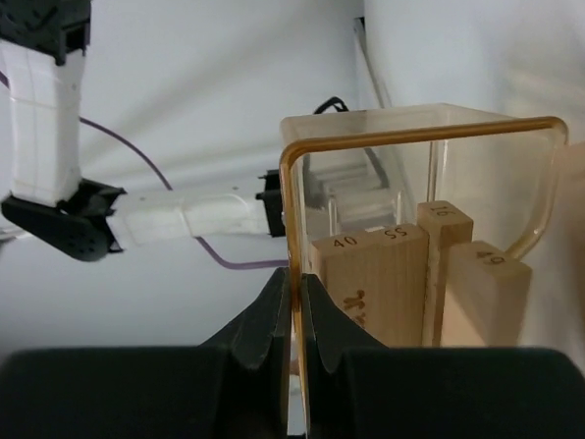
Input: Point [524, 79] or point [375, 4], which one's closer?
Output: point [524, 79]
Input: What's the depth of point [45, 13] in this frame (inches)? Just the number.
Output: 13.4
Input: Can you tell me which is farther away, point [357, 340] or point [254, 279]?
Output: point [254, 279]
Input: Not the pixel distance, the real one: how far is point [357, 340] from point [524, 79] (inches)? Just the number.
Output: 4.9
